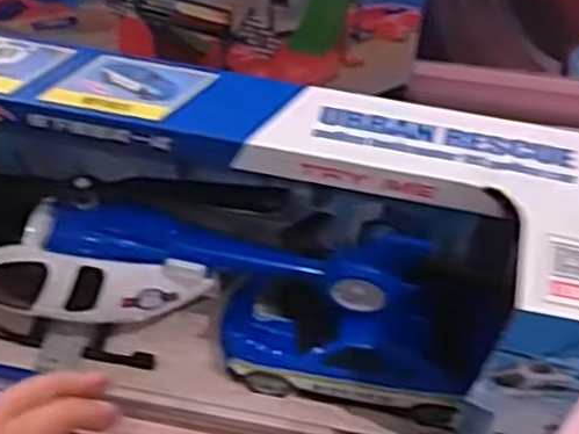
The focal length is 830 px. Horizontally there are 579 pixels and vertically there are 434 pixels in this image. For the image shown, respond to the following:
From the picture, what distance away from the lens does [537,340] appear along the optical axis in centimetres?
35.8

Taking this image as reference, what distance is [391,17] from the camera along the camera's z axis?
51.9cm

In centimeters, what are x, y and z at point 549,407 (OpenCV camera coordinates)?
(12.5, 9.2, 39.4)

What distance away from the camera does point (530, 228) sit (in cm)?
36.3

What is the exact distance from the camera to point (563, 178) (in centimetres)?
38.3

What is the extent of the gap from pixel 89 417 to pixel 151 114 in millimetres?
146

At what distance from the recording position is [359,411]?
475 millimetres

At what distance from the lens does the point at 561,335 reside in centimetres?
35.5

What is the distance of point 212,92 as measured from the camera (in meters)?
0.414

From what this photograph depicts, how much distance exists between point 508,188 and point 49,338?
28.8 centimetres

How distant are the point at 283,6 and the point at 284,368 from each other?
22.5 centimetres

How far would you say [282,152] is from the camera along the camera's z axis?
0.393 m

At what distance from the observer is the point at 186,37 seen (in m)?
0.555

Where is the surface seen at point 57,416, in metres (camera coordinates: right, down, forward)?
(-0.105, 0.090, 0.387)

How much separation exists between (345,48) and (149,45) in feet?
0.432

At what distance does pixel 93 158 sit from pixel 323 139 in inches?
7.09

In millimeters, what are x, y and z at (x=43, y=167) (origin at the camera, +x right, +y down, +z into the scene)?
(-151, -31, 519)

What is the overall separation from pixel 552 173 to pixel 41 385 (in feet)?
0.859
